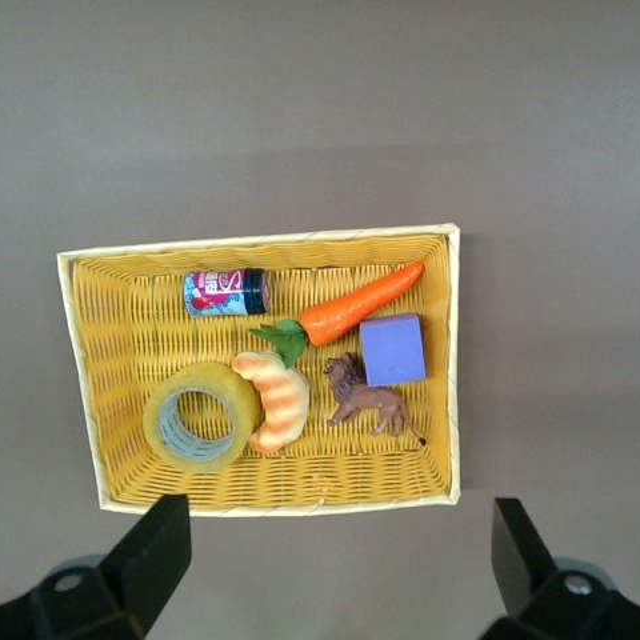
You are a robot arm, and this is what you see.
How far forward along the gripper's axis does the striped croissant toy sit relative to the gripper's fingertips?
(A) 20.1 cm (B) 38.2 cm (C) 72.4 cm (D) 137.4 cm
B
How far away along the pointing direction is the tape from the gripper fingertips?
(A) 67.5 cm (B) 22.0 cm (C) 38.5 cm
C
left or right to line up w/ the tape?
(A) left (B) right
A
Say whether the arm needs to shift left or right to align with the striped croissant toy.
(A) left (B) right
A
